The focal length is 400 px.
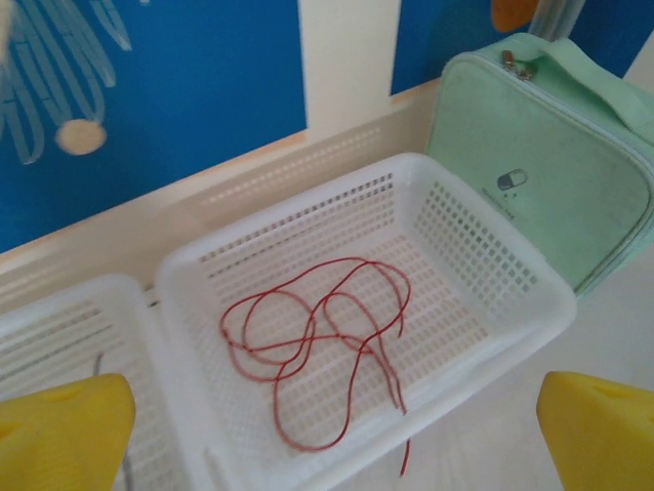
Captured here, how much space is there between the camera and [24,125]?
32.5cm

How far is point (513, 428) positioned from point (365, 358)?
0.537 ft

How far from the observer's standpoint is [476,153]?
1.501 feet

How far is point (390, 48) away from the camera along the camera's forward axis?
473 millimetres

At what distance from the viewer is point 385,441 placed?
30.6 centimetres

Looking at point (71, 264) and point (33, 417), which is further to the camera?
point (71, 264)

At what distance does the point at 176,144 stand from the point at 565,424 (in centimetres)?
41.2

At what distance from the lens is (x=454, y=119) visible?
0.461 metres

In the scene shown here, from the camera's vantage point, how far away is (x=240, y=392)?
405 mm

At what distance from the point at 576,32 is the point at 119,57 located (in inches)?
23.52

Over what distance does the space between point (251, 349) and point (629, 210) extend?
1.263 feet

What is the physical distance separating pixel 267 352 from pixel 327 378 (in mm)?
74

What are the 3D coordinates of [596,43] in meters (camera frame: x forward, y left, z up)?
(0.553, -0.374, 0.280)

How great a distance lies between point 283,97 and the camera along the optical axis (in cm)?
44.4

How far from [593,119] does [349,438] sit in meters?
0.365

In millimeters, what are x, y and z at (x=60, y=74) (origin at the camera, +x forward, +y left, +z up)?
(314, 209, 135)

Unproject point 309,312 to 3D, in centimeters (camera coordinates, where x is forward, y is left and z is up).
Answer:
(48.0, 2.1, -7.9)

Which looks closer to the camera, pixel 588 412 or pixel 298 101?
pixel 588 412

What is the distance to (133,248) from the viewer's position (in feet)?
1.566

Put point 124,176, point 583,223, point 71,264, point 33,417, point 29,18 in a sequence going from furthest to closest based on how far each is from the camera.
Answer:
point 71,264
point 124,176
point 583,223
point 29,18
point 33,417

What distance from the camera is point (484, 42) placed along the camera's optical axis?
1.820 ft

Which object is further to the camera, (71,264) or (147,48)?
(71,264)

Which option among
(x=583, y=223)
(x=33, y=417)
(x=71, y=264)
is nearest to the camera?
(x=33, y=417)
